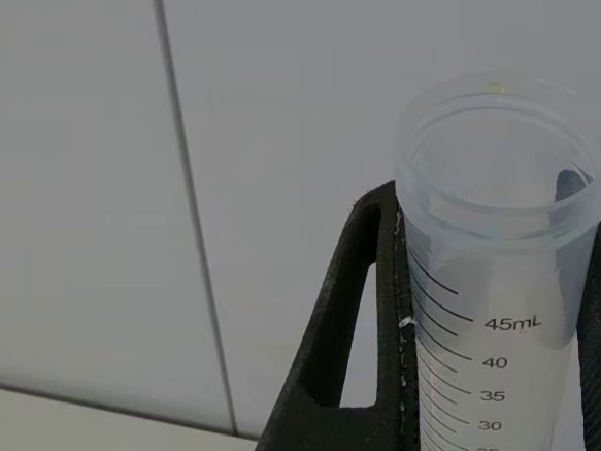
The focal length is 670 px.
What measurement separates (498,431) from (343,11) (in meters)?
0.21

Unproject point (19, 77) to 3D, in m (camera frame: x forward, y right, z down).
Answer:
(0.394, -0.146, -0.079)

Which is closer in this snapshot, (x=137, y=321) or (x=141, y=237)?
(x=141, y=237)

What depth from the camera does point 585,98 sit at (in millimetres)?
296

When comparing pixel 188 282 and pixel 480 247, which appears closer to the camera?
pixel 480 247

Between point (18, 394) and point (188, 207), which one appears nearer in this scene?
point (188, 207)

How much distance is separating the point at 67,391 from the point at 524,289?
0.53 metres

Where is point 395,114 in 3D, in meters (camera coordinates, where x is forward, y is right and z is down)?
(0.334, 0.048, -0.056)

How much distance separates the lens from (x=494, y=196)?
6.60 inches

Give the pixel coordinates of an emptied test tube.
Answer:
(492, 346)

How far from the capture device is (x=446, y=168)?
16.3cm

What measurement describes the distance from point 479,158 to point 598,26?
0.16 metres

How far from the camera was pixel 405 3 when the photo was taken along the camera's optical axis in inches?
11.71

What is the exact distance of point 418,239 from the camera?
0.15 metres

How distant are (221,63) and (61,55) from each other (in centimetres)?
8.8

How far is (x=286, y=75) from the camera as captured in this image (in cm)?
34.0

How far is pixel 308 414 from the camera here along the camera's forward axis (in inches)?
4.48

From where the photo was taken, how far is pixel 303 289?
434 millimetres
